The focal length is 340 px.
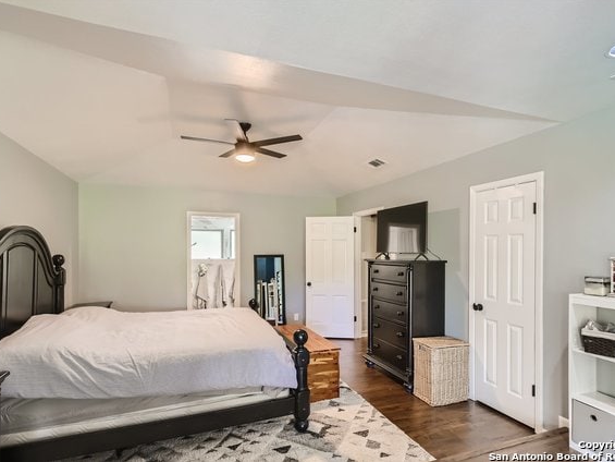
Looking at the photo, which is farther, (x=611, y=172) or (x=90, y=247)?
(x=90, y=247)

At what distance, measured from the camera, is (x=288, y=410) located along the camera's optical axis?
2.74 meters

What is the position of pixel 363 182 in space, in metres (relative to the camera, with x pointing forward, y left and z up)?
(5.31, -0.87, 0.76)

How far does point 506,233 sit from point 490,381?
1432 mm

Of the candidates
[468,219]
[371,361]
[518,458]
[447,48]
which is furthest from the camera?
[371,361]

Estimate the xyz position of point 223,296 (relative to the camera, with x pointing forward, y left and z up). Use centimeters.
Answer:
(564, 137, -108)

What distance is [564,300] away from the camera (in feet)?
8.59

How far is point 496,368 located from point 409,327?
875 millimetres

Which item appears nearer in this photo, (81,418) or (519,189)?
(81,418)

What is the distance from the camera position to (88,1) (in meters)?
1.51

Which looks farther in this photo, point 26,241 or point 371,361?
point 371,361

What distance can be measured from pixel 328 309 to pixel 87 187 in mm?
4153

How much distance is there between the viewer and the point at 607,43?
1.68m

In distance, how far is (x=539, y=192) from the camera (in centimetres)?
281

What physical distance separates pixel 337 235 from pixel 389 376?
2482 mm

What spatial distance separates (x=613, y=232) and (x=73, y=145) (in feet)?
15.8

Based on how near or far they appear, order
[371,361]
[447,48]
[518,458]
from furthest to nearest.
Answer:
[371,361] → [518,458] → [447,48]

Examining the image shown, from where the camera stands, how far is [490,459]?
7.41 feet

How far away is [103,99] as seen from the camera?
2835 millimetres

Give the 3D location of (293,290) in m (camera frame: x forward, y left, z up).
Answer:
(6.09, 0.25, -1.06)

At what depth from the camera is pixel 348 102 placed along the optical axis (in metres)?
2.66

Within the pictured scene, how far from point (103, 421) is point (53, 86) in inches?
92.0

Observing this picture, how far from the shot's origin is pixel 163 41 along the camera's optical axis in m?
1.77
